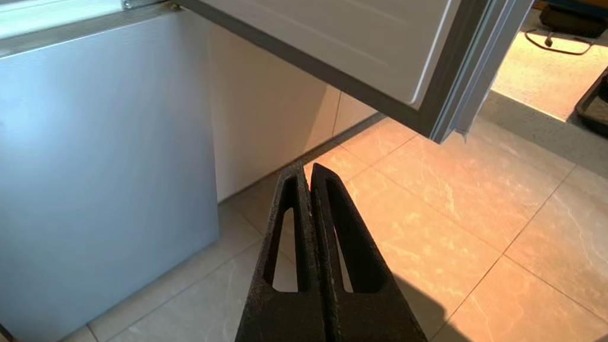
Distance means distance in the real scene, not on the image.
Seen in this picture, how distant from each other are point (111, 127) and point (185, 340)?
0.65 m

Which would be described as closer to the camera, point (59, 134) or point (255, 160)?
point (59, 134)

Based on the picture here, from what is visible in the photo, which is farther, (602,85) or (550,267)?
(550,267)

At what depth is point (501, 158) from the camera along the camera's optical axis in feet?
5.99

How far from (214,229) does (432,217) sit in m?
0.84

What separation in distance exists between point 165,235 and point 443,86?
2.908 ft

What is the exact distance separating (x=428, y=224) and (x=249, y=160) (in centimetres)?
72.6

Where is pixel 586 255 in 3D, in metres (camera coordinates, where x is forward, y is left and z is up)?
(1.461, -1.030, -0.312)

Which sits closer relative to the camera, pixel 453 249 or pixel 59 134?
pixel 59 134

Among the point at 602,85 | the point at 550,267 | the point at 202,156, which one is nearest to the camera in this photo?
the point at 602,85

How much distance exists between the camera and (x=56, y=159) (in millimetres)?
715

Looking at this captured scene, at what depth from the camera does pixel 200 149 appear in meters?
1.00

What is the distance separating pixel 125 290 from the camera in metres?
1.08

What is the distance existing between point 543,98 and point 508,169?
1.41m

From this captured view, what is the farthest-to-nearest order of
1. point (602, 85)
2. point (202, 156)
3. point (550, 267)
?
1. point (550, 267)
2. point (202, 156)
3. point (602, 85)

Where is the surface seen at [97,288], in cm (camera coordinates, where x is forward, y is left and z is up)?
(98.8, 56.2, -31.8)

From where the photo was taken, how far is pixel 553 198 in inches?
65.62

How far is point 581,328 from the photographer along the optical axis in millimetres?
1245

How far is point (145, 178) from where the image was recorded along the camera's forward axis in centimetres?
91.1

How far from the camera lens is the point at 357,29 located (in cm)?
49.1

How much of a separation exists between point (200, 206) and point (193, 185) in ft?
0.31

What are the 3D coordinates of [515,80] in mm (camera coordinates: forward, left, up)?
(543, -283, 122)

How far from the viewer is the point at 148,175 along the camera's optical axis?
0.91 metres
